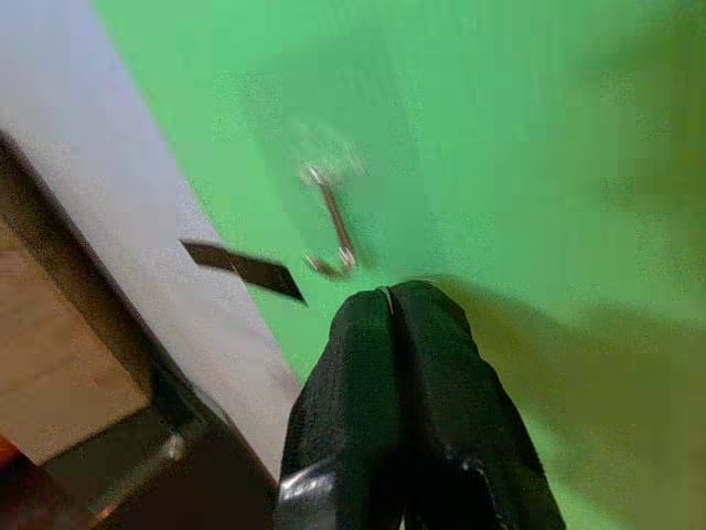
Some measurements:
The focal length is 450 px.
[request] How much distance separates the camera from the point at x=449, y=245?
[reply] 3.7 inches.
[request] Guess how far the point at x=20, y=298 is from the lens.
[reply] 19.7 inches.
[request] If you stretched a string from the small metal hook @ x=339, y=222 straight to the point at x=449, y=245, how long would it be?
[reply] 1.3 inches.
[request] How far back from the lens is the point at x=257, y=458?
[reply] 23.0 inches.
